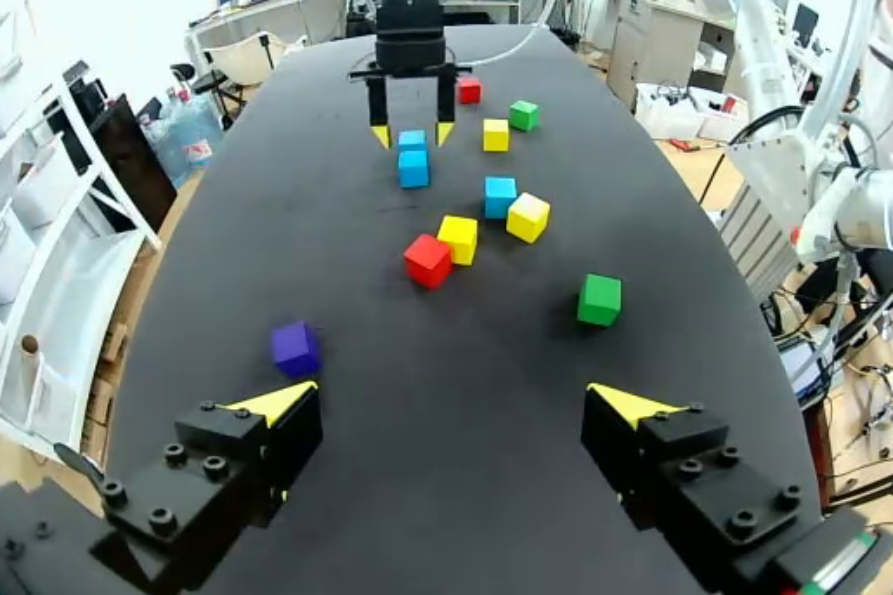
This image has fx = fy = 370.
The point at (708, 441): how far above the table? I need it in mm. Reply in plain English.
Its height is 191 mm.

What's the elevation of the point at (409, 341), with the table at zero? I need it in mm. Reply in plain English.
Its height is 0 mm.

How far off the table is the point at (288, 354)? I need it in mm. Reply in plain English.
It's 29 mm up.

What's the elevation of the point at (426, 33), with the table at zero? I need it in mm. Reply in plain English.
It's 159 mm up.

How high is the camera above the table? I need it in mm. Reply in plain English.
It's 267 mm up.

